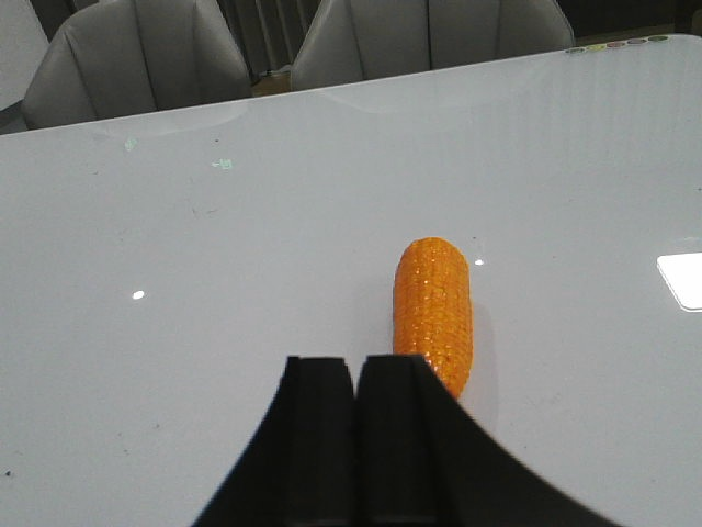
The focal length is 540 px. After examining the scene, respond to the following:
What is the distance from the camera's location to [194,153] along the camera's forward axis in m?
0.716

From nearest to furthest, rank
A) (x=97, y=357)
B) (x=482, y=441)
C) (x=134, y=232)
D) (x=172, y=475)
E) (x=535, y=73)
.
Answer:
1. (x=482, y=441)
2. (x=172, y=475)
3. (x=97, y=357)
4. (x=134, y=232)
5. (x=535, y=73)

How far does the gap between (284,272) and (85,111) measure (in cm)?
94.7

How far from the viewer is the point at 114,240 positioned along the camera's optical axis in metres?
0.545

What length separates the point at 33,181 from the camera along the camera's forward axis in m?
0.733

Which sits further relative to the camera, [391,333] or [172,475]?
[391,333]

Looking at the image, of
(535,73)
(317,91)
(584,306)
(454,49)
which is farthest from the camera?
(454,49)

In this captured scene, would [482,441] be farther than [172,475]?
No

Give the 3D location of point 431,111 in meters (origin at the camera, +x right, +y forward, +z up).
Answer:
(0.107, 0.688, 0.177)

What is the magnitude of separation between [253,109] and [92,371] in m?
0.540

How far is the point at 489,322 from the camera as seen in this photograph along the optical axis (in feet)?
1.161

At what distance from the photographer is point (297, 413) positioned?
94 millimetres

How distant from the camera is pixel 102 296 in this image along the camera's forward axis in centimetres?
46.2

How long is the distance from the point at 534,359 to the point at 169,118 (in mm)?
733

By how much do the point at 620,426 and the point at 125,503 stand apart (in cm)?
26.0

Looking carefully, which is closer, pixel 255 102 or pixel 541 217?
pixel 541 217

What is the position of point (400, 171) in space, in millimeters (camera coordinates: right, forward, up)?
(56, 562, 82)

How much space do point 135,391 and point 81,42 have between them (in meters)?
1.046

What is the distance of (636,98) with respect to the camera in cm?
61.0

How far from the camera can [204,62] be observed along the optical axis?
1.110 metres

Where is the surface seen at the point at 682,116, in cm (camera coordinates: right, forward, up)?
(33.8, 54.9, 13.5)

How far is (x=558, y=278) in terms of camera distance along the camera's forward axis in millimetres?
378

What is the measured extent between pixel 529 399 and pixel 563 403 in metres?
0.017
